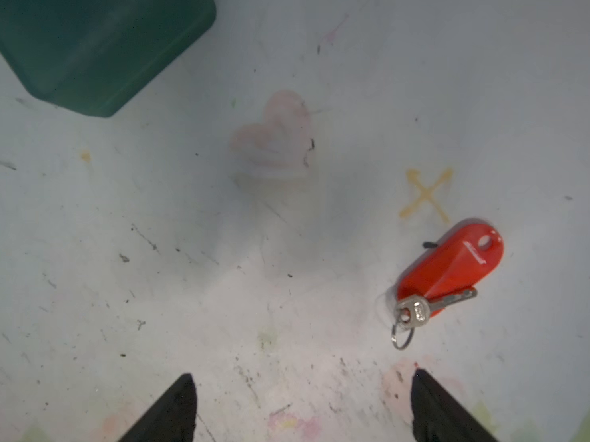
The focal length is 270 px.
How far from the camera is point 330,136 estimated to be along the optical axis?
4.44 inches

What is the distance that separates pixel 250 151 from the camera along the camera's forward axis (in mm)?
117

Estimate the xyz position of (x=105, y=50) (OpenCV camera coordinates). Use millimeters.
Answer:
(-65, -55, 96)

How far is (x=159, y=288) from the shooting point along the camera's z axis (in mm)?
132

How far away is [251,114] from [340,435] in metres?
0.152

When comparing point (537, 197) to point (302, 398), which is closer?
point (537, 197)

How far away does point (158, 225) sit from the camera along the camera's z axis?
0.127m

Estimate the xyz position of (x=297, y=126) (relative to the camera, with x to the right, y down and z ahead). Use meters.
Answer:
(0.001, -0.036, 0.114)

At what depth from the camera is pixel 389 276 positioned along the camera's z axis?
0.119 metres

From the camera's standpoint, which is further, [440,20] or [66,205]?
[66,205]

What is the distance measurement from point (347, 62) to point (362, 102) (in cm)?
1.5

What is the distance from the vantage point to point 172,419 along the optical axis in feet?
0.242

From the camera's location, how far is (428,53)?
0.342ft

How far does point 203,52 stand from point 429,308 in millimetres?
138

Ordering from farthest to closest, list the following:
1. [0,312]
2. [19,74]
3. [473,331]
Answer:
[0,312], [473,331], [19,74]

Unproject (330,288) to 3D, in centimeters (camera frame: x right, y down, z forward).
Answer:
(1.7, 2.9, 12.3)

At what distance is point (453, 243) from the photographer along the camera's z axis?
4.40 inches

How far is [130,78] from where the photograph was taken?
0.109 m

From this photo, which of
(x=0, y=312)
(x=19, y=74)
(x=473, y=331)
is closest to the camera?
(x=19, y=74)

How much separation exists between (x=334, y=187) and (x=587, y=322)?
0.122 metres

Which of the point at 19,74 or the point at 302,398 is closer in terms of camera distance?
the point at 19,74

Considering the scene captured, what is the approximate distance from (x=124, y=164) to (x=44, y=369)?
11.9cm

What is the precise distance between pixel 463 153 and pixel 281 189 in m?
0.075
